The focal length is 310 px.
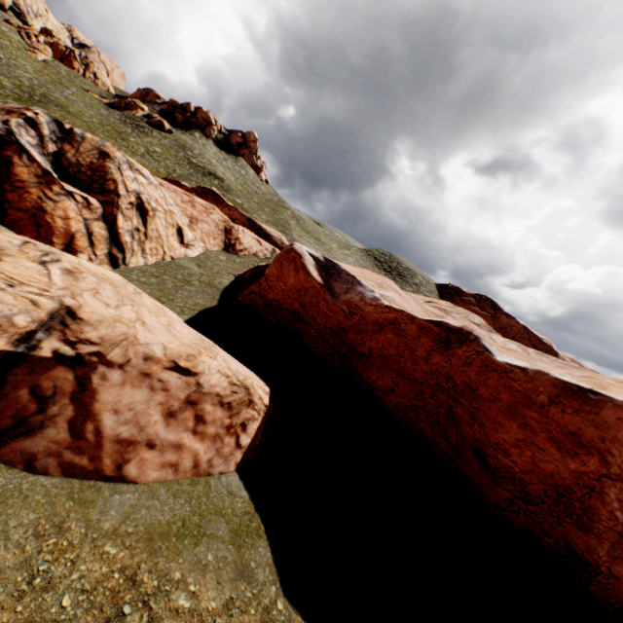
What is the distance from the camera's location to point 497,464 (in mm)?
13164

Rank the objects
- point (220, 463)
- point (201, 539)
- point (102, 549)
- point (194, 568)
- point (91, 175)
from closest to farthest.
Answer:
point (102, 549) < point (194, 568) < point (201, 539) < point (220, 463) < point (91, 175)

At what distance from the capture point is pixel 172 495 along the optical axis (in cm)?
903

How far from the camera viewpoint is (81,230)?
16.5 metres

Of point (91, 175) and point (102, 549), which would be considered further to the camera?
point (91, 175)

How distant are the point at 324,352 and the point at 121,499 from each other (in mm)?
12976

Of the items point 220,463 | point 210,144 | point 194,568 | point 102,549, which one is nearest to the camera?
point 102,549

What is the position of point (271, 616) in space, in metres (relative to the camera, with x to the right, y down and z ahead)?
(-0.99, 7.50, 7.65)

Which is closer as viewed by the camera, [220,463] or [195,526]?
[195,526]

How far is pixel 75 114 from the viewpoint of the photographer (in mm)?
40156

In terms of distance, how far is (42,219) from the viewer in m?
15.3

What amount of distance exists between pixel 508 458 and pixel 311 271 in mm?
12711

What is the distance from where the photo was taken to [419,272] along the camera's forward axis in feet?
213

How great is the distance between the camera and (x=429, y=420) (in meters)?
15.8

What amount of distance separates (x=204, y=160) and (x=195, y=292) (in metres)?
44.7

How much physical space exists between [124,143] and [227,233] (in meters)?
25.6

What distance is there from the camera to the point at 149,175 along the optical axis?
21547 mm

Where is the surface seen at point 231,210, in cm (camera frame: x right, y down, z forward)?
(-909, -1140, 3525)

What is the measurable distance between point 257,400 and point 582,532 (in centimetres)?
1321

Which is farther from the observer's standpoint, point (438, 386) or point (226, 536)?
point (438, 386)

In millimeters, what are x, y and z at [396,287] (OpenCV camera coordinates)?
(5593, -1566, 20453)

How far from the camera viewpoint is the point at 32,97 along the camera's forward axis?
36938 mm

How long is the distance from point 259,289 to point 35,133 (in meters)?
14.4
